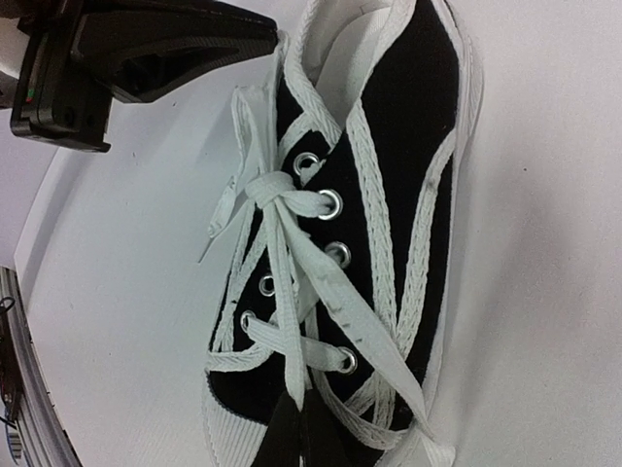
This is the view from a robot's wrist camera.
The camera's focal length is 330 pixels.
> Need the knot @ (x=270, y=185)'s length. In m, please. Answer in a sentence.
Measured end to end, the knot @ (x=270, y=185) is approximately 0.013 m.
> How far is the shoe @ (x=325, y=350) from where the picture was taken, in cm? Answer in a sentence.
Looking through the camera, the shoe @ (x=325, y=350) is about 9.1 cm away.
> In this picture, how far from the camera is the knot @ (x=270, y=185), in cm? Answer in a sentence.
From where the picture was taken, the knot @ (x=270, y=185) is about 9.5 cm away.
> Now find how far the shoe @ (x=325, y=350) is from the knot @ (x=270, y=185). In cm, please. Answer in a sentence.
The 3D distance between the knot @ (x=270, y=185) and the shoe @ (x=325, y=350) comes to 5.0 cm.
